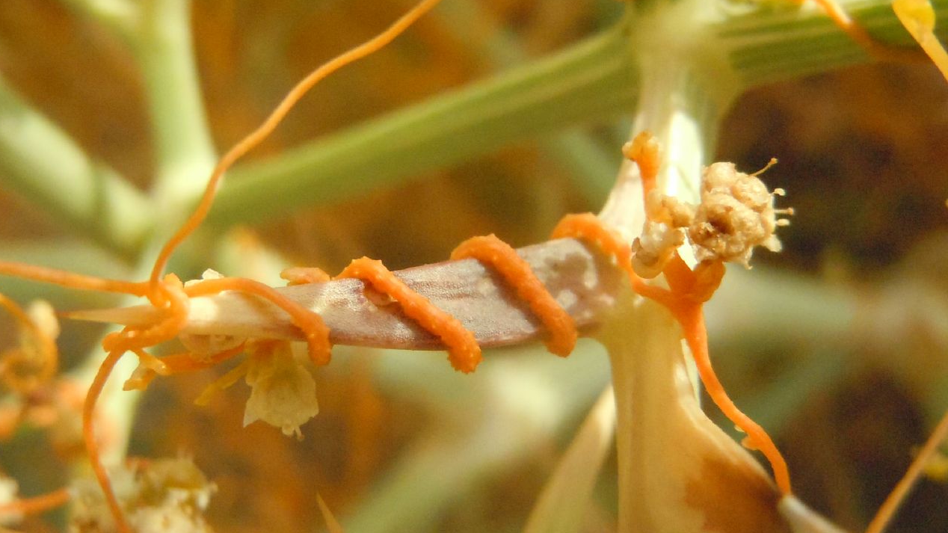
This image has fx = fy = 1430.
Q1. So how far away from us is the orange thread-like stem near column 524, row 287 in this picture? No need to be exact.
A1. about 6 cm

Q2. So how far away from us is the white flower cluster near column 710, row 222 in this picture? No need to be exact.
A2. about 5 cm

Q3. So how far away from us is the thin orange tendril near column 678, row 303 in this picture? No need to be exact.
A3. about 6 cm

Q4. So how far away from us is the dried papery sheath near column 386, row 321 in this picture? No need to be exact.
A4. about 5 cm

